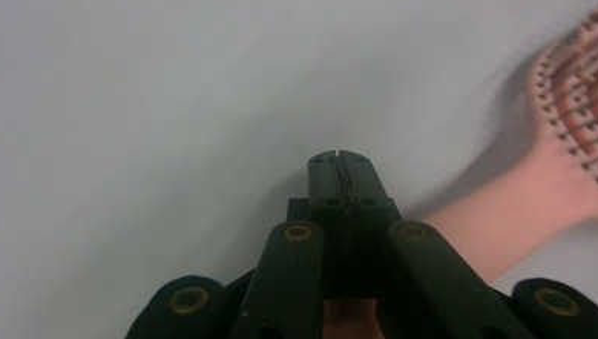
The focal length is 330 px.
> How far is the pink handle at (x=488, y=215) from the point at (x=121, y=98)? (Unit: inches)
5.6
> Camera distance of the pink handle at (x=488, y=215)? (Unit: inches)
3.5
> Less than 2 inches between the lens and the point at (x=595, y=206)? Write 1 for yes and 0 for no.
0
> i need the depth for the point at (x=287, y=180)
(Unit: inches)
4.7
> Using depth, how far is the point at (x=164, y=213) from the point at (x=59, y=269)? (Unit: inches)
1.8
